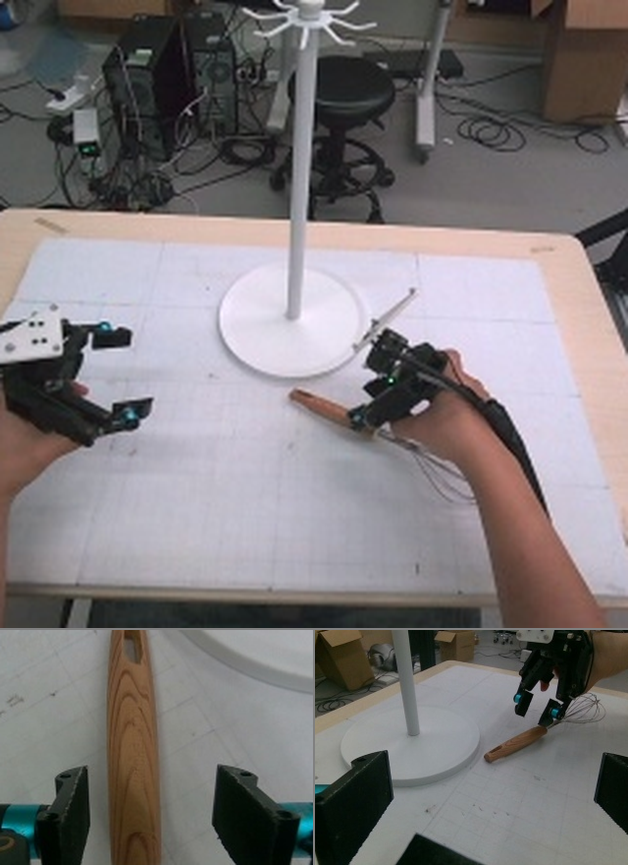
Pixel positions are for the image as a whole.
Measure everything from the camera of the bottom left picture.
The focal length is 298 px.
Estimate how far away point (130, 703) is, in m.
0.13
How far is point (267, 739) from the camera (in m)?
0.14
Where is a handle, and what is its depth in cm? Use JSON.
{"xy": [133, 737], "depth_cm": 12.4}
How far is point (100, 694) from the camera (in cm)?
14.7
